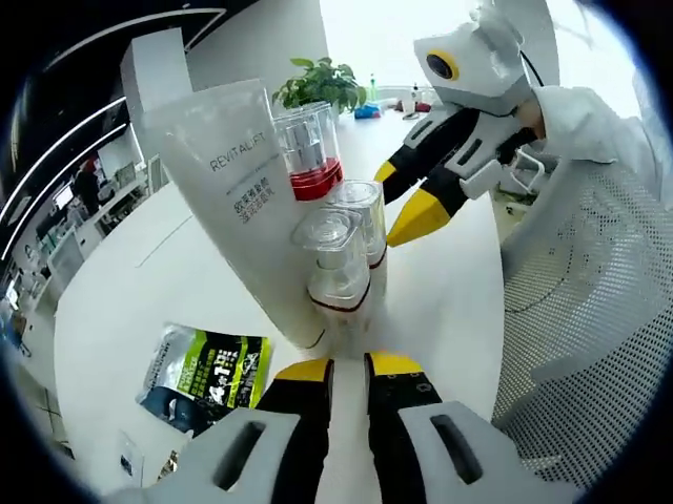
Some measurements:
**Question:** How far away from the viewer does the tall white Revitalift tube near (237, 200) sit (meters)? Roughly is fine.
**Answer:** 0.07 m.

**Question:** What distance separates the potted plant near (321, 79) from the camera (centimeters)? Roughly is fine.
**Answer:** 68 cm.

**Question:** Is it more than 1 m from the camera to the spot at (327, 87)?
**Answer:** No.

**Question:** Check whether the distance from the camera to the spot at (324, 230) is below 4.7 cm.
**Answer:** No.

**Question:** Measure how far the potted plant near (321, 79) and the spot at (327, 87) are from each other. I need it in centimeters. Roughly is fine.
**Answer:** 5 cm.

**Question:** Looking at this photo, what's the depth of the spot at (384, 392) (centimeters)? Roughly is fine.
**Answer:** 6 cm.

